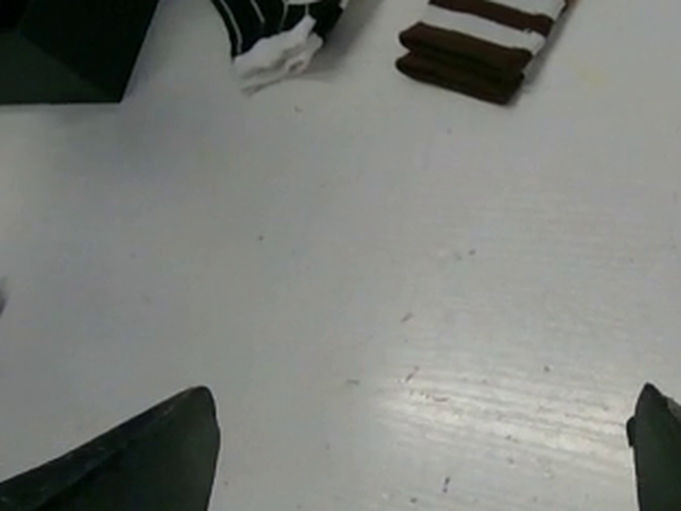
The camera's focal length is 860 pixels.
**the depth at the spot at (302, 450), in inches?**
15.5 in

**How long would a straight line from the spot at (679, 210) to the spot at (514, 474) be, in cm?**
12.6 cm

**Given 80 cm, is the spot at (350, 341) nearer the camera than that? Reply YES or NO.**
YES

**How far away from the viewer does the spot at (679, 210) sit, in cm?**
33.6 cm

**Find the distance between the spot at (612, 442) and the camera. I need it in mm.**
317 mm

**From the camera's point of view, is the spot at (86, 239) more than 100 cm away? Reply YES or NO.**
NO

